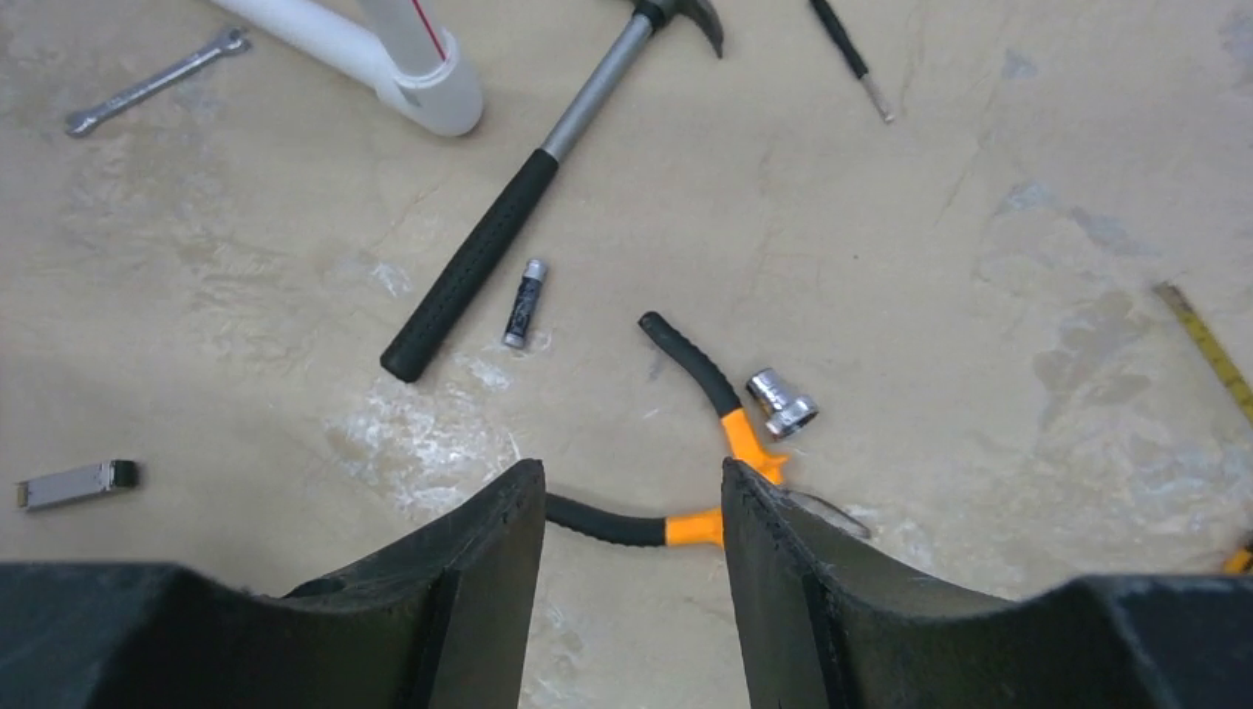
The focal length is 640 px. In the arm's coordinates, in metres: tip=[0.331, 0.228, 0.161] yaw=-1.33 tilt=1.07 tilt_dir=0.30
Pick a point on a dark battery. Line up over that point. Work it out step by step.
Dark battery: pixel (537, 269)
Where the gripper would land: (665, 501)
Gap right in the image ≈ -0.059 m
Gap up in the image ≈ 0.105 m
Image right, in the arm's axes = (cos(yaw), sin(yaw)) = (cos(-1.33), sin(-1.33)) = (0.238, -0.971)
Image up, in the arm's axes = (-sin(yaw), cos(yaw)) = (0.971, 0.238)
Move = gap right × image right + gap up × image up = -0.059 × (0.238, -0.971) + 0.105 × (0.971, 0.238) = (0.088, 0.082) m
Goal = tip + move = (0.331, 0.228) + (0.088, 0.082) = (0.419, 0.310) m
Length of the move = √(0.088² + 0.082²) = 0.120 m
Lined up before the move (within 0.02 m)? 0.120 ≥ 0.02, so no
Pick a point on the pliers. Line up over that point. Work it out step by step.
Pliers: pixel (693, 528)
Where the gripper would land: (665, 501)
Gap right in the image ≈ 0.012 m
Gap up in the image ≈ -0.012 m
Image right, in the arm's axes = (cos(yaw), sin(yaw)) = (cos(-1.33), sin(-1.33)) = (0.238, -0.971)
Image up, in the arm's axes = (-sin(yaw), cos(yaw)) = (0.971, 0.238)
Move = gap right × image right + gap up × image up = 0.012 × (0.238, -0.971) + (-0.012) × (0.971, 0.238) = (-0.009, -0.015) m
Goal = tip + move = (0.331, 0.228) + (-0.009, -0.015) = (0.322, 0.213) m
Length of the move = √((-0.009)² + (-0.015)²) = 0.017 m
Lined up before the move (within 0.02 m)? 0.017 < 0.02, so yes
